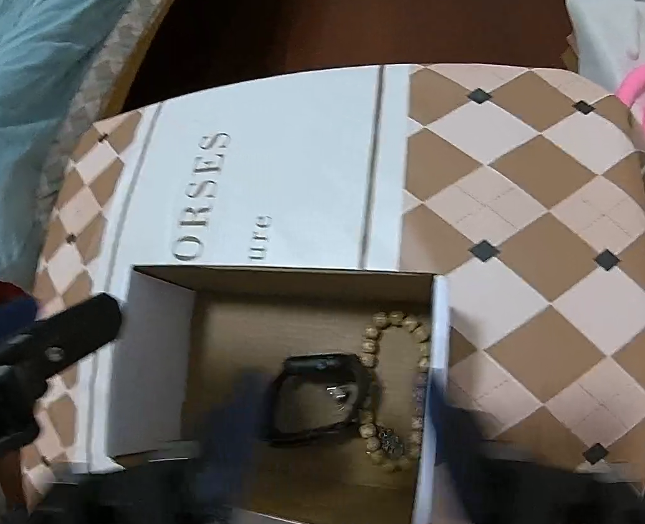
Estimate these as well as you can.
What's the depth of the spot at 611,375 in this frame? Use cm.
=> Close to 17.5 centimeters.
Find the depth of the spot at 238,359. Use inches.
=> Around 9.8 inches.
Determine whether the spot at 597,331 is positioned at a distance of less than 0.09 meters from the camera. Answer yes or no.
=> No
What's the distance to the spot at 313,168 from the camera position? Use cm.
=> 27.2 centimeters.
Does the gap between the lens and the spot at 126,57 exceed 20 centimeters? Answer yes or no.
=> Yes
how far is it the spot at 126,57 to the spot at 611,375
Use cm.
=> Around 71.1 centimeters, point to point.
